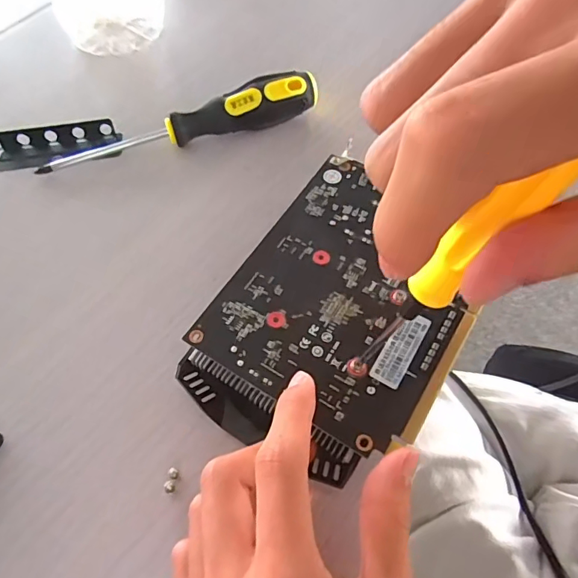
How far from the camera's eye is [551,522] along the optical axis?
1.119 feet

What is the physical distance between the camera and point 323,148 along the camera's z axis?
0.344m

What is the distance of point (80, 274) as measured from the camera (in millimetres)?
273

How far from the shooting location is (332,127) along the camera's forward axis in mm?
356

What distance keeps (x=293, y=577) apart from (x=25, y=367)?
0.181m

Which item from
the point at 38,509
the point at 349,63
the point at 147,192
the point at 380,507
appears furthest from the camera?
the point at 349,63

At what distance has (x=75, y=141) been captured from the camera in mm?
338

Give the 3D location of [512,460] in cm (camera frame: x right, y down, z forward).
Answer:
(17.5, 13.7, 38.8)

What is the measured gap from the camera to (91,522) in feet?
0.676

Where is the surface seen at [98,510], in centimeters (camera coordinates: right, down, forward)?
(-9.0, 10.4, 20.9)

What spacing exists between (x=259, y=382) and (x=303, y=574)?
8.1 centimetres

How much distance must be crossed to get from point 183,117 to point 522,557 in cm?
36.8

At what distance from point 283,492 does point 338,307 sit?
9.7cm

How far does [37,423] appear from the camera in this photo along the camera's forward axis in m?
0.226

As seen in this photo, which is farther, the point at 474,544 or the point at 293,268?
the point at 474,544

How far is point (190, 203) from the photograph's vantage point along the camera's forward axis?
31.0 centimetres

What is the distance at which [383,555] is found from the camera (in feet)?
0.548

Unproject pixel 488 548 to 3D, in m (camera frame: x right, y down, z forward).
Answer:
(0.129, 0.170, 0.317)

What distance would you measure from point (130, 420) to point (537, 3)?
223mm

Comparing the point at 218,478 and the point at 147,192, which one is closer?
the point at 218,478

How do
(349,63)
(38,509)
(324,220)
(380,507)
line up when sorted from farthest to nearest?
(349,63)
(324,220)
(38,509)
(380,507)

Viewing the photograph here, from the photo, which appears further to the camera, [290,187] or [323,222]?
[290,187]

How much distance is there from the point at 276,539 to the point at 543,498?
0.301 m
